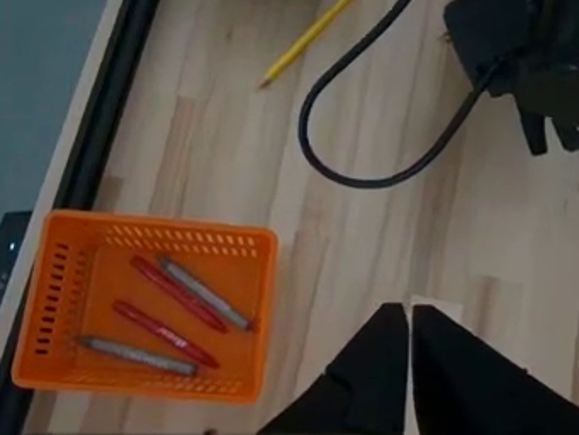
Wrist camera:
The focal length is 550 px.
Input: Nearer to camera: pixel (472, 271), or pixel (515, 383)?
Output: pixel (515, 383)
Input: Say the depth of pixel (104, 293). Measure in cm. Roughly is fine.
Output: 42
Input: From the camera, how far is pixel (119, 140) (cm)? Roughly is fine.
Output: 46
Input: Need depth of pixel (31, 342) from the camera. Measure in cm. Roughly is fine.
Output: 37
